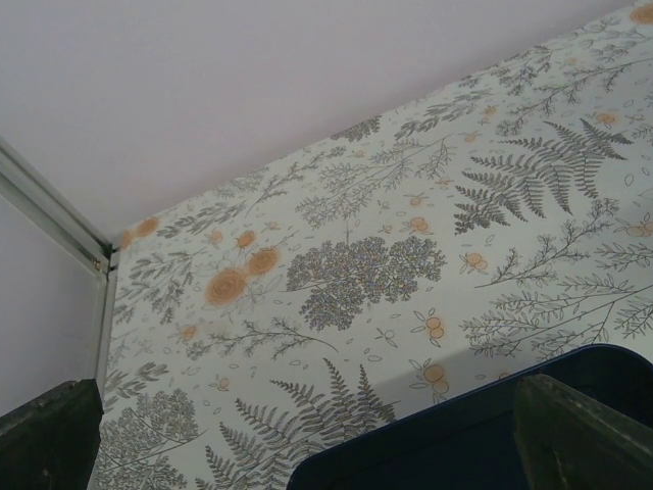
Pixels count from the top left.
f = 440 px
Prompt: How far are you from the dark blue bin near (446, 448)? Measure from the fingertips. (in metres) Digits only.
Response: 0.197

